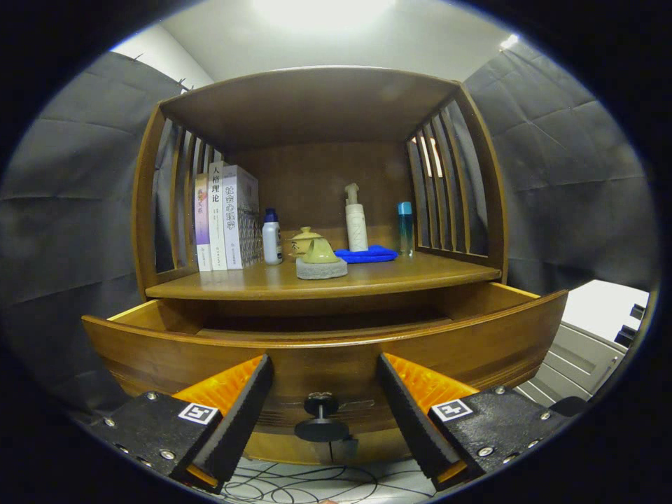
> how far away is the surface at [349, 110] from the camera in this shot
I need it in metres. No need to be exact. Digits only.
0.39
> Can you tell me whether the surface at [292, 393] or the surface at [198, 262] is closer to the camera?
surface at [292, 393]
> Tell me how far into the scene the surface at [450, 208] sits, measured from the camera. I need it in metres. No need to be exact. Digits only.
0.40
> Check: the surface at [250, 152] nearer than 0.3 m to camera?
No.
